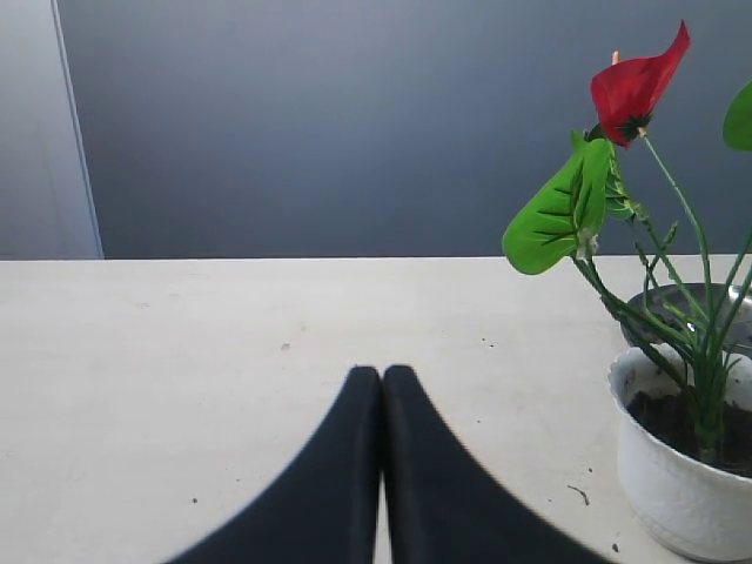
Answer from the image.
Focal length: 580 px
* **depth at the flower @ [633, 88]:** 36 cm
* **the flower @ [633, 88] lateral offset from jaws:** Right: 16 cm
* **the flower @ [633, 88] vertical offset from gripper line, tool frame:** Up: 4 cm
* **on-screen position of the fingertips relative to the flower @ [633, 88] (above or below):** Below
